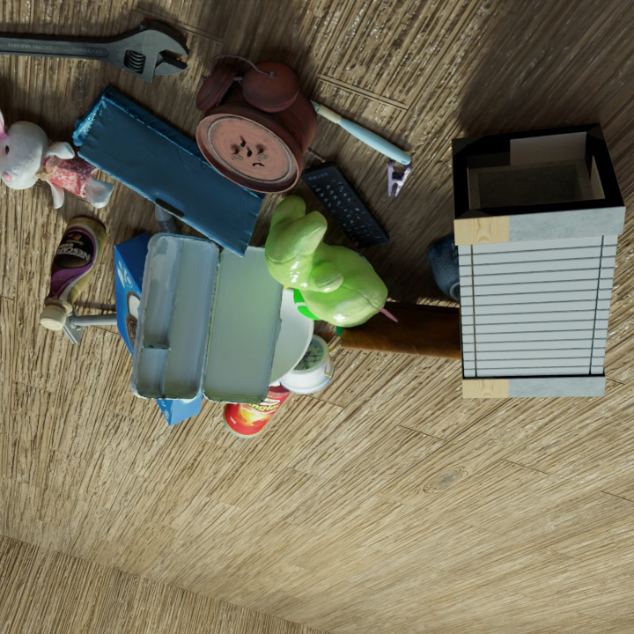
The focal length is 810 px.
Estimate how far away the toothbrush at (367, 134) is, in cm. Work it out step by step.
Edge pixels: (312, 103), (410, 163)
Real size across the view ~ 12.3 cm
Size in the image = sqrt((410 - 312)**2 + (163 - 103)**2) = 115 px
Distance = focal length * real size / size in the image = 810 * 12.3 / 115 = 86.6 cm
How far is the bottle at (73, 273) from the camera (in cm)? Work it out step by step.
Edge pixels: (94, 217), (44, 327)
Real size across the view ~ 16.5 cm
Size in the image = sqrt((94 - 44)**2 + (327 - 217)**2) = 121 px
Distance = focal length * real size / size in the image = 810 * 16.5 / 121 = 110.5 cm
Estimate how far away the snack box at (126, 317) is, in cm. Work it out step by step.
Edge pixels: (119, 243), (179, 423)
Real size across the view ~ 27.4 cm
Size in the image = sqrt((179 - 119)**2 + (423 - 243)**2) = 190 px
Distance = focal length * real size / size in the image = 810 * 27.4 / 190 = 116.8 cm
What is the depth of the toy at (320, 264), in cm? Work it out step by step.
Edge pixels: (279, 202), (394, 320)
Real size across the view ~ 20.2 cm
Size in the image = sqrt((394 - 279)**2 + (320 - 202)**2) = 165 px
Distance = focal length * real size / size in the image = 810 * 20.2 / 165 = 99.2 cm
